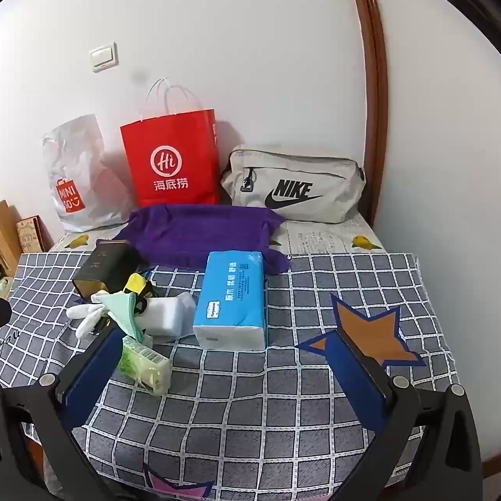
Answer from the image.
i wonder if the blue tissue pack is wider than 3.9 centimetres
Answer yes or no.
Answer: yes
Pick the nearer of the white plastic bag and the grey checked blanket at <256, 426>.
Answer: The grey checked blanket is closer.
how far the white plastic bag at <90, 197> from the blue tissue pack at <228, 321>
Answer: Somewhere around 50.0 centimetres.
